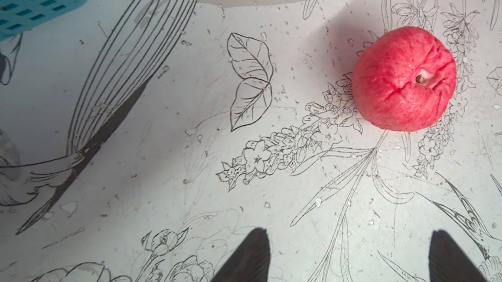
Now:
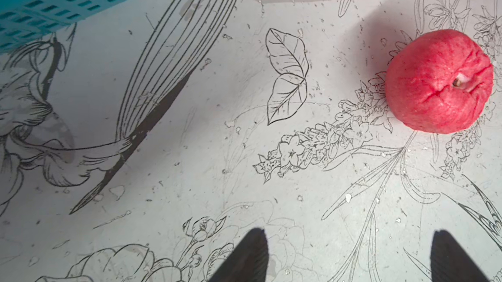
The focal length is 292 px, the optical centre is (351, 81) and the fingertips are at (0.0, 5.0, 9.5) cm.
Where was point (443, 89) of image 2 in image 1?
[404, 86]
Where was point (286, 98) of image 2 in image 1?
[250, 103]
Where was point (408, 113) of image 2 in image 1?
[372, 112]
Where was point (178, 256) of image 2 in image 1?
[137, 273]
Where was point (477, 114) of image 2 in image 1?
[441, 110]
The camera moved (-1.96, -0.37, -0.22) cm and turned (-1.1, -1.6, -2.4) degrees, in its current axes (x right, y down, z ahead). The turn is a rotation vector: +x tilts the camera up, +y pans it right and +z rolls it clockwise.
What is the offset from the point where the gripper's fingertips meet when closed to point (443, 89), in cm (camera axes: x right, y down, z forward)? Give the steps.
In image 1: (404, 86)
Lens distortion: small
With the camera's turn undone = (404, 86) rotated by (1.1, 1.6, 2.4) degrees = (412, 83)
Parallax in x = 412 - 443 = -31 px
Pixels from centre = 412 - 351 = 61 px
Depth = (focal length × move right - pixels from centre × move ahead) / parallax = (292 × (-1.96) - 61 × (-0.22)) / (-31) = (-572.32 - (-13.42)) / (-31) = -558.9 / (-31) = 18.0 cm
Right of the camera = (x - centre x) × depth / focal length = (443 - 351) × 18.0 / 292 = 5.7 cm
Down from the camera = (y - centre y) × depth / focal length = (89 - 81) × 18.0 / 292 = 0.5 cm
From the fingertips = (right, down, depth) - fingertips = (5.7, 0.5, 18.0) - (0.0, 5.0, 9.5) = (5.7, -4.5, 8.5) cm
Between the fingers? no
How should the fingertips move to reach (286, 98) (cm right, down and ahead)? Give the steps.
In image 1: (250, 103)
Lens distortion: small
With the camera's turn undone = (250, 103) rotated by (1.1, 1.6, 2.4) degrees = (258, 93)
Parallax in x = 258 - 286 = -28 px
Pixels from centre = 258 - 351 = -93 px
Depth = (focal length × move right - pixels from centre × move ahead) / parallax = (292 × (-1.96) - (-93) × (-0.22)) / (-28) = (-572.32 - 20.46) / (-28) = -592.78 / (-28) = 21.2 cm
Right of the camera = (x - centre x) × depth / focal length = (286 - 351) × 21.2 / 292 = -4.7 cm
Down from the camera = (y - centre y) × depth / focal length = (98 - 81) × 21.2 / 292 = 1.2 cm
From the fingertips = (right, down, depth) - fingertips = (-4.7, 1.2, 21.2) - (0.0, 5.0, 9.5) = (-4.7, -3.8, 11.7) cm
Between the fingers? no
